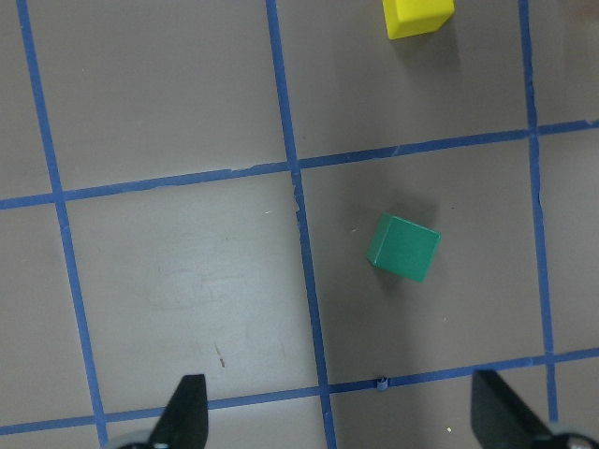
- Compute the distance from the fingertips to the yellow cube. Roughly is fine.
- The yellow cube is 33 cm away.
